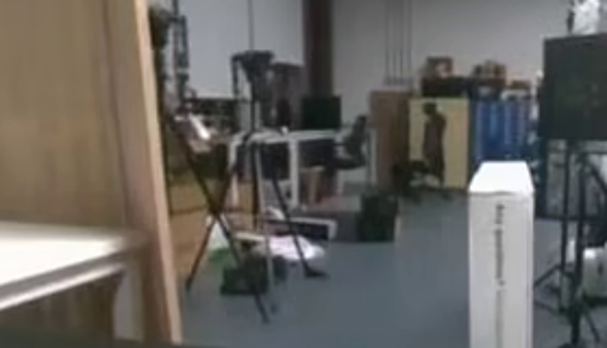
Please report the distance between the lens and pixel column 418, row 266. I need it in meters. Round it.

4.6

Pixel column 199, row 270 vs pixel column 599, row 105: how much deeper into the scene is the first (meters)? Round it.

2.2

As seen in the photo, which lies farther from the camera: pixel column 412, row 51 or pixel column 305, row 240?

pixel column 412, row 51

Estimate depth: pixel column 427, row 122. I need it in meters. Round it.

7.6

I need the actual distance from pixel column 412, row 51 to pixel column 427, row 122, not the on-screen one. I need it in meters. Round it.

0.8

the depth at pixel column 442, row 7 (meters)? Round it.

7.8

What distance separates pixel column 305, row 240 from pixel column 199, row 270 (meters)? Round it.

1.2

